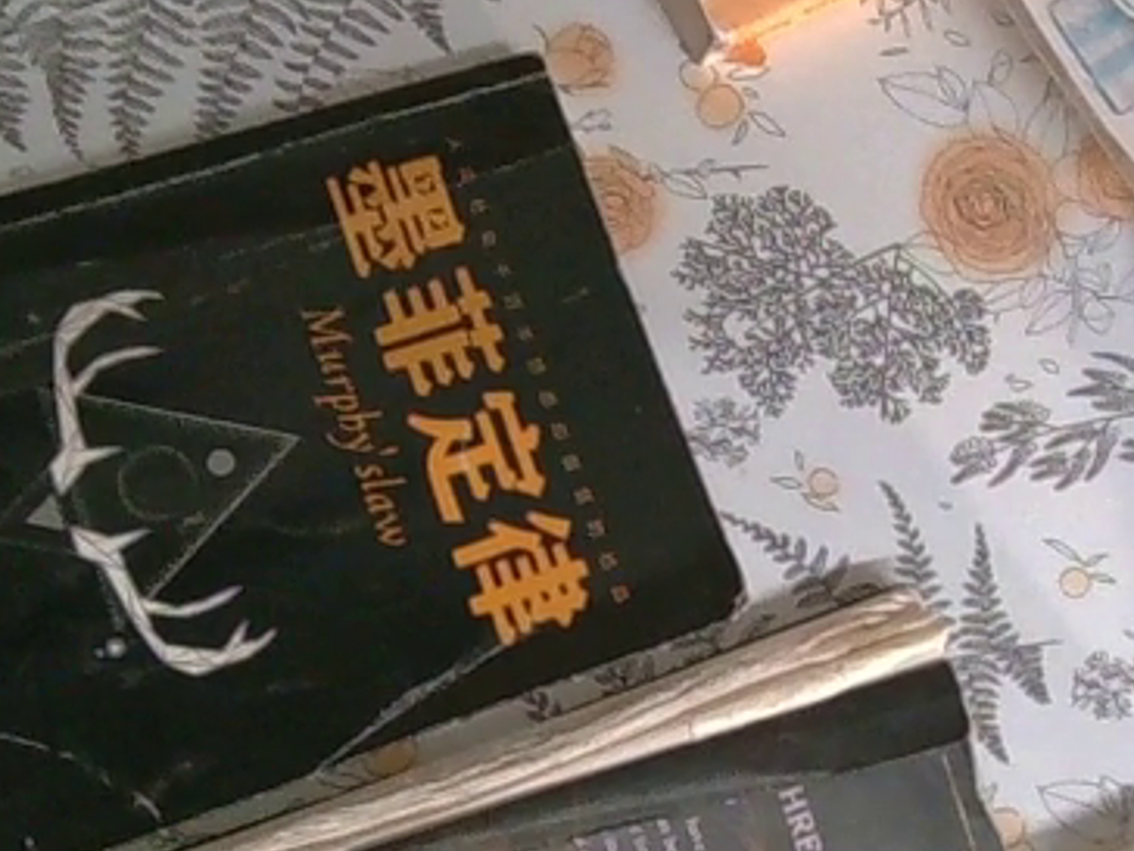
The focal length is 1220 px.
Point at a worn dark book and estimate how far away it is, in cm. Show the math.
Position in the image: (129, 494)
Edges: (88, 175), (282, 780)
Size in the image = sqrt((282 - 88)**2 + (780 - 175)**2) = 635 px
Physical size ~ 14.4 cm
Distance = focal length * physical size / size in the image = 1220 * 14.4 / 635 = 27.7 cm
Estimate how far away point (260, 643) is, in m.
0.266
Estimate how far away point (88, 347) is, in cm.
27.0
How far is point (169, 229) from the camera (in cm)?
27.7
